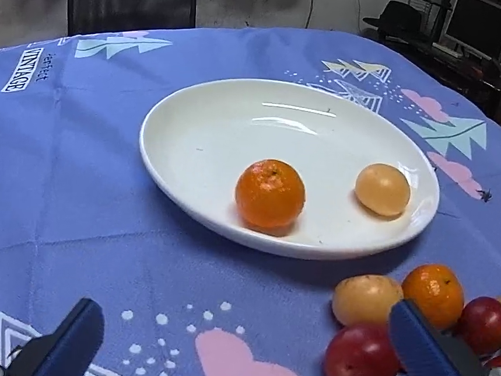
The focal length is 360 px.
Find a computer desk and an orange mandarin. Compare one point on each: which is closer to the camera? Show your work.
Computer desk: pixel (470, 68), depth ≈ 115.5 cm
Orange mandarin: pixel (270, 194), depth ≈ 22.4 cm
Comparison: 22.4 < 115.5
Closer to the camera: orange mandarin
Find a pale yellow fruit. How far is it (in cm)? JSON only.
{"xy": [382, 190], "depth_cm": 26.0}
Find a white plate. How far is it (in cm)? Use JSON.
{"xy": [187, 108], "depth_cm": 33.4}
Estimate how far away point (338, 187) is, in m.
0.300
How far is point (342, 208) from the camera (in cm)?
27.7
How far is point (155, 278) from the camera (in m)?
0.209
